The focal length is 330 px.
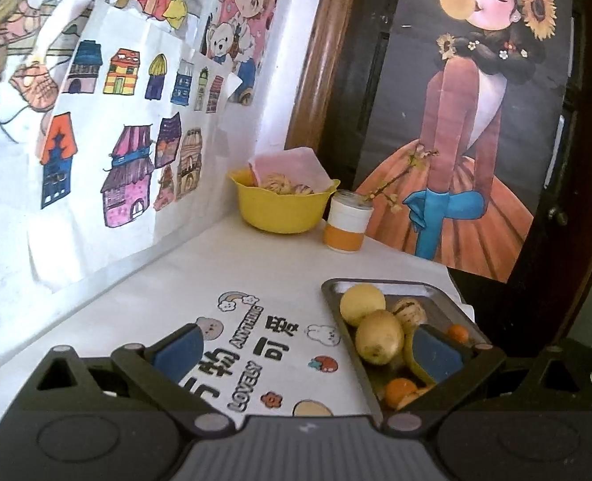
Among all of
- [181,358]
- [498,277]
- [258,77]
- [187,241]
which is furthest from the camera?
[498,277]

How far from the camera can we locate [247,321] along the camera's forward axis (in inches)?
14.36

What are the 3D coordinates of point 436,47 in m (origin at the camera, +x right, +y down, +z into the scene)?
(0.403, -0.568, 0.777)

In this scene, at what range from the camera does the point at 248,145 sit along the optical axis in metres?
0.710

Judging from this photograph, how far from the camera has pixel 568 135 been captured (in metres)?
0.749

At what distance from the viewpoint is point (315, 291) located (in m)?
0.465

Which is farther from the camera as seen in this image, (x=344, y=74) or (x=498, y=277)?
(x=498, y=277)

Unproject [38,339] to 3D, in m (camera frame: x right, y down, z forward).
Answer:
(-0.244, 0.091, 0.229)

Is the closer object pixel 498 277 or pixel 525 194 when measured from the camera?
pixel 525 194

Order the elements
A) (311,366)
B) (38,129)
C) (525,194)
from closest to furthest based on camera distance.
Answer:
(38,129) → (311,366) → (525,194)

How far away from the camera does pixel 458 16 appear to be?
728mm

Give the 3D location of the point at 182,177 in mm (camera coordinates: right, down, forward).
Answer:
(-161, -89, 439)

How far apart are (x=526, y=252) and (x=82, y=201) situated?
45.22 inches

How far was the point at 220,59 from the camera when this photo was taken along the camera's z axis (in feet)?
1.484

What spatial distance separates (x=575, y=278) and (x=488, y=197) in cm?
38.2

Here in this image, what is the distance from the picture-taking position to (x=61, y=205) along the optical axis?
9.59 inches

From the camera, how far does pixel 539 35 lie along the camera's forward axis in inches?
26.48

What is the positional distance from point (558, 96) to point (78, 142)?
1.195 meters

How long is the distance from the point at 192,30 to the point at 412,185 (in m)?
0.751

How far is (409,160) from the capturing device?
897mm

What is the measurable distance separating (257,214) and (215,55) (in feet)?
0.975

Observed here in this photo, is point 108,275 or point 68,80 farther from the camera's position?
point 108,275

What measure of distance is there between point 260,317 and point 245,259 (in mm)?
155
